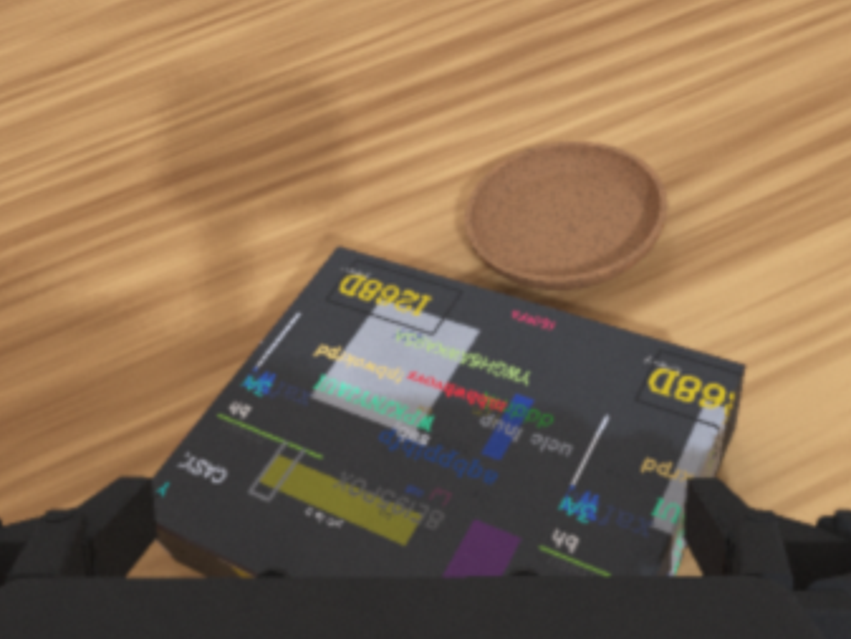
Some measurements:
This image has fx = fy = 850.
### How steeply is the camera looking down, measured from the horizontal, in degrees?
about 48°

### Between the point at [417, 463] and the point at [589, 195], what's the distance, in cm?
about 12.2 cm

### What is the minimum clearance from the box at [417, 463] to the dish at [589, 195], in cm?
about 2.0 cm

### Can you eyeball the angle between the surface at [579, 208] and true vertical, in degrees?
about 90°

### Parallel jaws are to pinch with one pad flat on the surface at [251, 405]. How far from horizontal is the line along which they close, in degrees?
about 90°

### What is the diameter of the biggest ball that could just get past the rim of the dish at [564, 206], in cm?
about 5.7 cm

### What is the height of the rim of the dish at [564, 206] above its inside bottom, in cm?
about 0.8 cm

